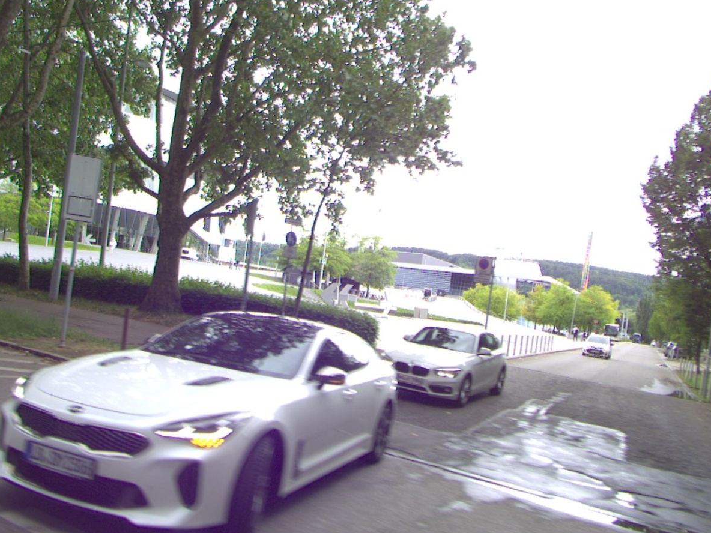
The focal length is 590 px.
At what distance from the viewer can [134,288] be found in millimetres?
22200

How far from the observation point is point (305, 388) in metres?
4.52

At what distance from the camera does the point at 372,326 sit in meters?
19.6

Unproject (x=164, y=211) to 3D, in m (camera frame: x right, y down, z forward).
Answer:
(-6.53, -1.79, 20.11)

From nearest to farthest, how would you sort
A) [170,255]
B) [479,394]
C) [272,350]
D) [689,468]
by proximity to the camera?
[272,350]
[689,468]
[479,394]
[170,255]

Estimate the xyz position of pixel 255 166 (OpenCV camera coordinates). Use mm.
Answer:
(-3962, -3766, 23529)

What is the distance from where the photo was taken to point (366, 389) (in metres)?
5.72

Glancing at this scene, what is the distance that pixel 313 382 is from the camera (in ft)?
15.3

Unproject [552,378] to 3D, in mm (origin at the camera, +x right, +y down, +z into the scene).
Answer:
(6179, 3420, 18748)

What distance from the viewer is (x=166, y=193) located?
20082mm

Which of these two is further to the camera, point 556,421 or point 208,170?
point 208,170

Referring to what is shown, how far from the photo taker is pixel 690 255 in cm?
2482

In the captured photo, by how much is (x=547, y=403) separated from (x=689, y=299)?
518 inches

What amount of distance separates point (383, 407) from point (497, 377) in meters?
7.43

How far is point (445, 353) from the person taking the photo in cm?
1147

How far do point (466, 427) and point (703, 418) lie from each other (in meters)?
8.26

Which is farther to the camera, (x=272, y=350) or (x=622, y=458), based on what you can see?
(x=622, y=458)

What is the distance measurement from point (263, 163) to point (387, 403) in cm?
1608

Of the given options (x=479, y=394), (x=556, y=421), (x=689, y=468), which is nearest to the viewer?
(x=689, y=468)

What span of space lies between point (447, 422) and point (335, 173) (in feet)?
32.1

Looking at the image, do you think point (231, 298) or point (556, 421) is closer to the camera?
point (556, 421)

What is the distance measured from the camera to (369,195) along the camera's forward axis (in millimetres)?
19638

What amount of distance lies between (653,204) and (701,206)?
1.72m
